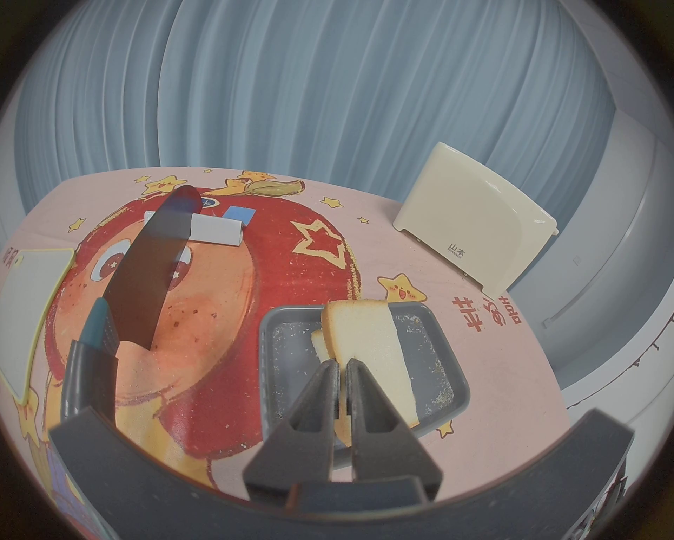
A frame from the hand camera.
**Question:** Report the point-to-point distance between the grey tray at (443, 372) and the bread at (365, 345). Answer in a sentence.
**Answer:** The distance is about 0.100 m.

**Question:** What's the range from the camera to the grey tray at (443, 372)? Answer in a sentence.
**Answer:** The grey tray at (443, 372) sits about 0.132 m away.

**Question:** Does the point at (335, 340) appear closer to the camera than the point at (224, 134) in this picture?
**Answer:** Yes

